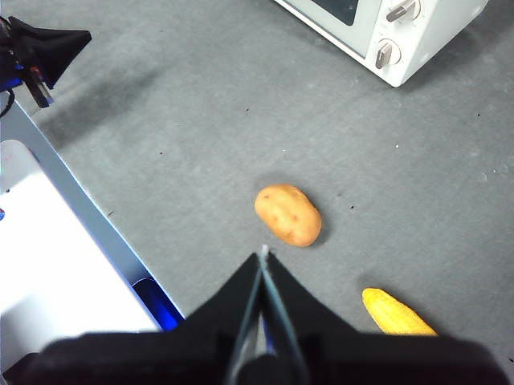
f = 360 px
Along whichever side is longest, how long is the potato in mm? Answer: 88
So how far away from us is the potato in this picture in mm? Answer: 435
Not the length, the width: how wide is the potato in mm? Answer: 59
